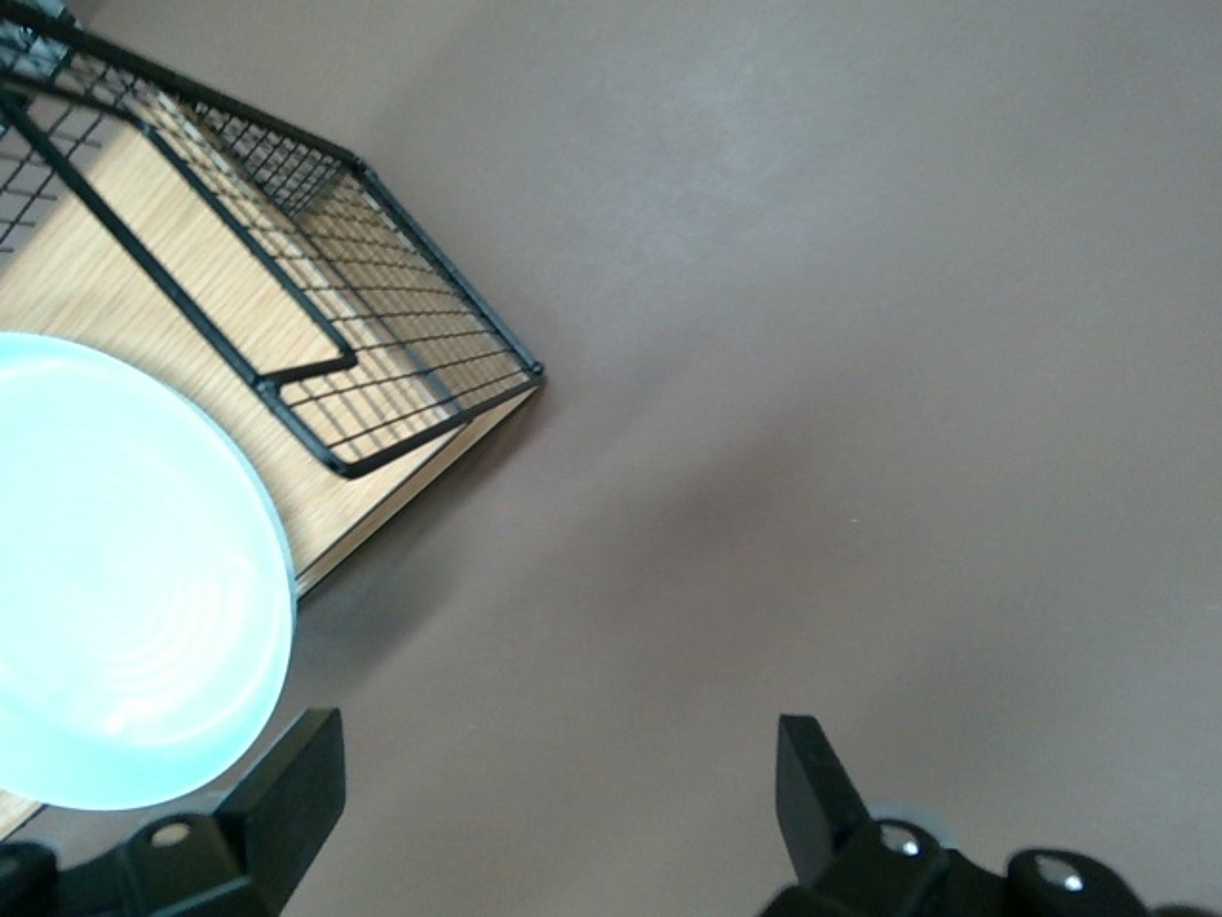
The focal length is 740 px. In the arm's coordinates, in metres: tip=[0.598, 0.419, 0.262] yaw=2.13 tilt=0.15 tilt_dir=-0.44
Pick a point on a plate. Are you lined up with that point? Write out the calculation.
Plate: at (115, 595)
Where the gripper would land: (649, 475)
Error right in the image ≈ -0.197 m
Error up in the image ≈ -0.013 m
Image right, in the arm's axes = (cos(yaw), sin(yaw)) = (cos(2.13), sin(2.13)) = (-0.531, 0.848)
Image up, in the arm's axes = (-sin(yaw), cos(yaw)) = (-0.848, -0.531)
Move = error right * image right + error up * image up = -0.197 * (-0.531, 0.848) + (-0.013) * (-0.848, -0.531) = (0.116, -0.160) m
Goal = tip + move = (0.598, 0.419) + (0.116, -0.160) = (0.714, 0.259) m
Length of the move = sqrt(0.116^2 + (-0.160)^2) = 0.198 m
Lined up (within 0.02 m)? 0.198 >= 0.02, so no
